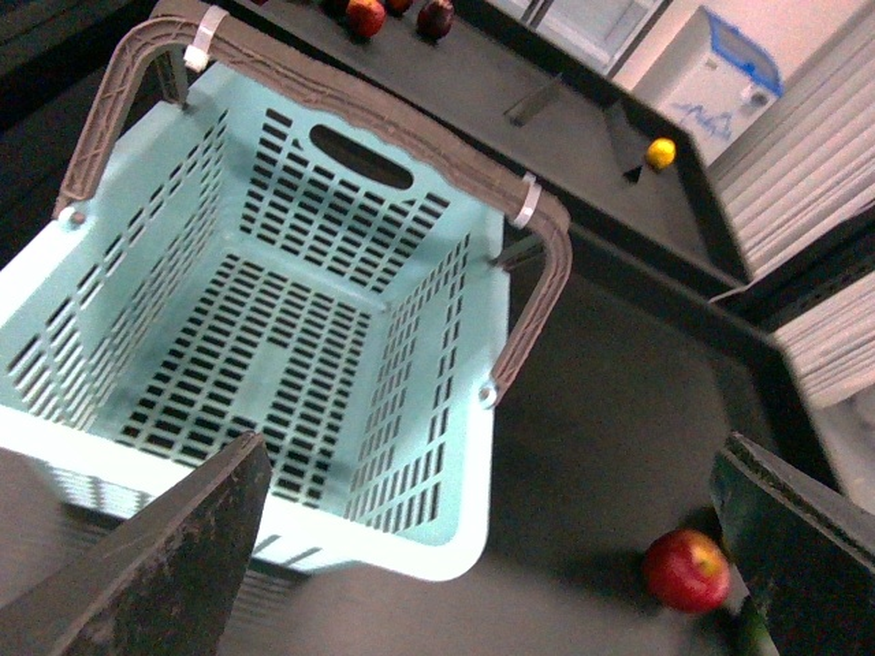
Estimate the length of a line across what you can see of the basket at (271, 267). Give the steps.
Actual span ≈ 28.3 cm
Edge pixels: (48, 226), (514, 369)
Span in pixels = √((514 - 48)² + (369 - 226)²) = 487 px
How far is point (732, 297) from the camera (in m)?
1.029
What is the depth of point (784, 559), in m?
0.082
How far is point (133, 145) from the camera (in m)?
0.336
